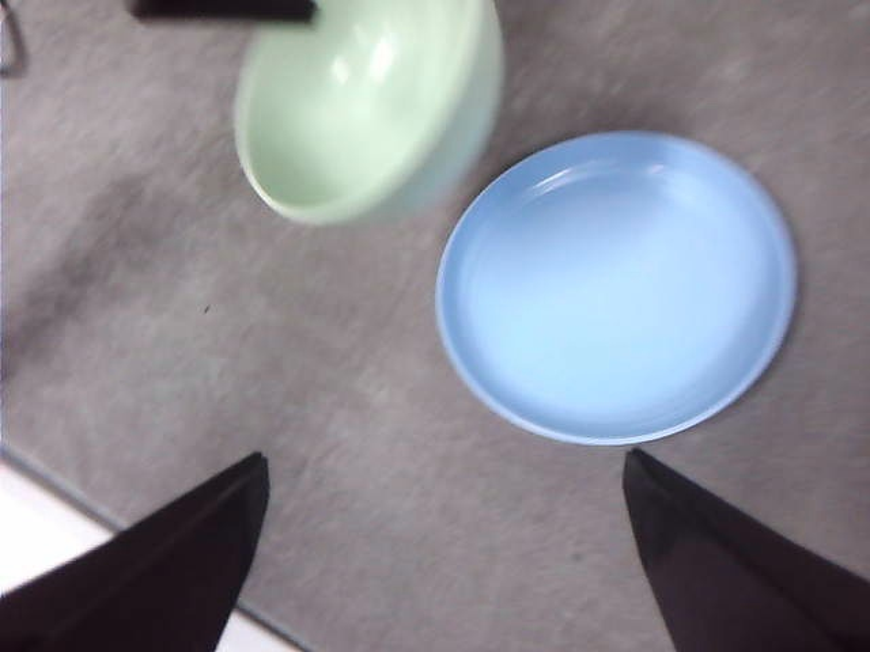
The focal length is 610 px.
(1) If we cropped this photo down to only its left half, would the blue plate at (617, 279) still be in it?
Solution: no
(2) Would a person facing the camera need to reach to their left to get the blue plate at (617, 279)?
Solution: yes
